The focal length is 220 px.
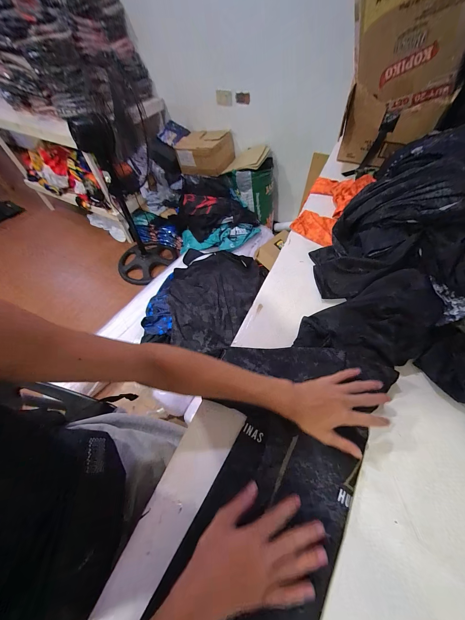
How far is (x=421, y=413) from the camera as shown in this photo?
1.318 feet

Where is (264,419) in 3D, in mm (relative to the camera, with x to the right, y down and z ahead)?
(56, 195, 394)

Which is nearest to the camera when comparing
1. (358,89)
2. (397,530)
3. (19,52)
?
(397,530)

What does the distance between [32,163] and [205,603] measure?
2.69 meters

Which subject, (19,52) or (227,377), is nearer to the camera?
(227,377)

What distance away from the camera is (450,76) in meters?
0.60

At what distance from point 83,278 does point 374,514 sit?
82.33 inches

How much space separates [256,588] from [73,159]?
85.35 inches

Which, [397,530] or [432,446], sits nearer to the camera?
[397,530]

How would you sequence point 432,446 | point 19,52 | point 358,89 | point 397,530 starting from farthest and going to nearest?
point 19,52, point 358,89, point 432,446, point 397,530

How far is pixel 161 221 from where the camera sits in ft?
6.00

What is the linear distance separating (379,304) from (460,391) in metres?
0.20

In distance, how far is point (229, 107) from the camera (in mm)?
1543

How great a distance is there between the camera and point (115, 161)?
1.23 metres

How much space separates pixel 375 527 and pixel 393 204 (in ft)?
1.94

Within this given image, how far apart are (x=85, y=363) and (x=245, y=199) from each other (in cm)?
168.9

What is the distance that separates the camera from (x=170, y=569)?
29.4 centimetres

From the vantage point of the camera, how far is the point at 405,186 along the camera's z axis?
1.561 feet

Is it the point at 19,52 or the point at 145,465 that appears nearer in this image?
the point at 145,465

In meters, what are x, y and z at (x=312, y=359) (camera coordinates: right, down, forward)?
(0.158, 0.098, 0.438)

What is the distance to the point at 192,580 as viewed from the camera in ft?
0.86

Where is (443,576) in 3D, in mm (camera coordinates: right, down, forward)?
(283, 356, 297)

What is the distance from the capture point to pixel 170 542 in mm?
315
